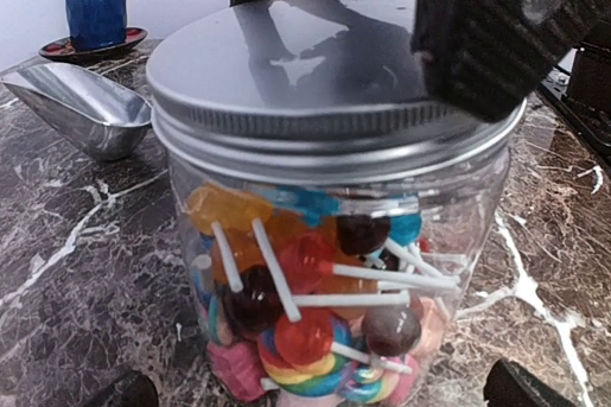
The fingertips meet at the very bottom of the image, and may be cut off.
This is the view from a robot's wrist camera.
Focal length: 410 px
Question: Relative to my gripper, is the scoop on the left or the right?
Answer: Left.

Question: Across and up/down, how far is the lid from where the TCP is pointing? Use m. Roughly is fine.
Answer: That's 0.00 m left and 0.07 m up.

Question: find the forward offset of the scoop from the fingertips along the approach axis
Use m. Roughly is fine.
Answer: The scoop: 0.16 m.

